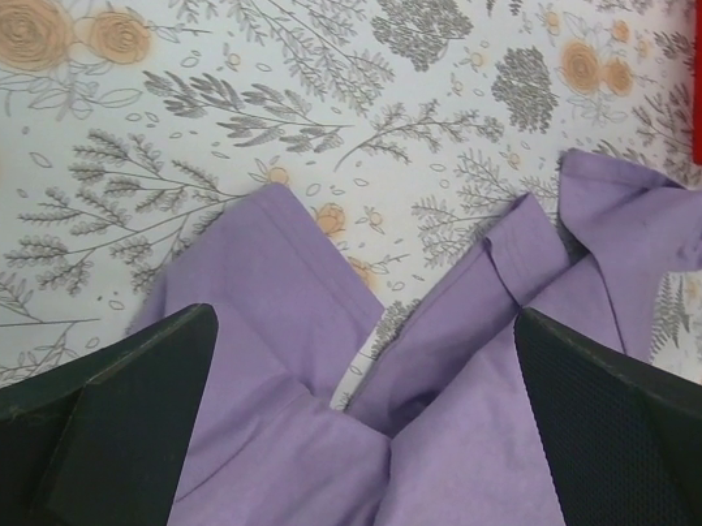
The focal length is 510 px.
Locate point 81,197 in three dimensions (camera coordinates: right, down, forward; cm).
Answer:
(-13.0, -3.2, 24.9)

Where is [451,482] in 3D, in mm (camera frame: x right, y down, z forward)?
(52, 113, 261)

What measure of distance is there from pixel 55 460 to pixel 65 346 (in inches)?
7.56

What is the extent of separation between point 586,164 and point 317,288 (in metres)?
0.232

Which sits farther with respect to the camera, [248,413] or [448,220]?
[448,220]

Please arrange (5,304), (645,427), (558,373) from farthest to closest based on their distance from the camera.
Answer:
(5,304) → (558,373) → (645,427)

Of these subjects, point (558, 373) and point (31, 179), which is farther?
point (31, 179)

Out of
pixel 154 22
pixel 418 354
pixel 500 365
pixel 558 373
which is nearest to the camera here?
pixel 558 373

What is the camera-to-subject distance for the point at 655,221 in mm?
352

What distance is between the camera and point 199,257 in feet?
0.857

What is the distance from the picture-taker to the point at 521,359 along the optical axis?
0.143 meters

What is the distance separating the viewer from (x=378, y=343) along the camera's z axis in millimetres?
311

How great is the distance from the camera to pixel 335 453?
0.260 metres

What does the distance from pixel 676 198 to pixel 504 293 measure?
0.499 ft

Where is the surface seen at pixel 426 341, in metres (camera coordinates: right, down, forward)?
(0.048, 0.050, 0.322)

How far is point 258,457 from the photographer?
0.253m

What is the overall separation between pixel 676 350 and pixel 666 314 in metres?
0.033

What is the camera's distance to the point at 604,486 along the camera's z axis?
0.302 feet

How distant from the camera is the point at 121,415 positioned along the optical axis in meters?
0.097

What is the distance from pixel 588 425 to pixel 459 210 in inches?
9.65

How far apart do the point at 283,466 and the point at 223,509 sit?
0.033 m

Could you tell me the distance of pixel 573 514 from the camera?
10.7 centimetres

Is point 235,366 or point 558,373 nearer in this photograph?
point 558,373
